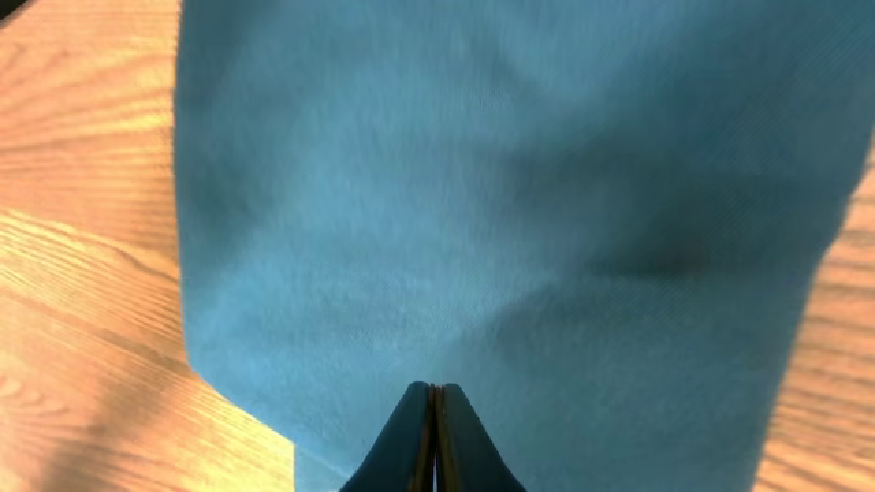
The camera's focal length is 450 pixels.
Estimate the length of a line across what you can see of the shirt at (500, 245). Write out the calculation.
Actual size ~ 30.0 cm
Edges: (181, 245), (827, 245)
Apparent size = 827 - 181 = 646 px
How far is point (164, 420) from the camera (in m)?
0.315
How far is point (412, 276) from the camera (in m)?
0.191
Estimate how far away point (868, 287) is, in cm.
13.9
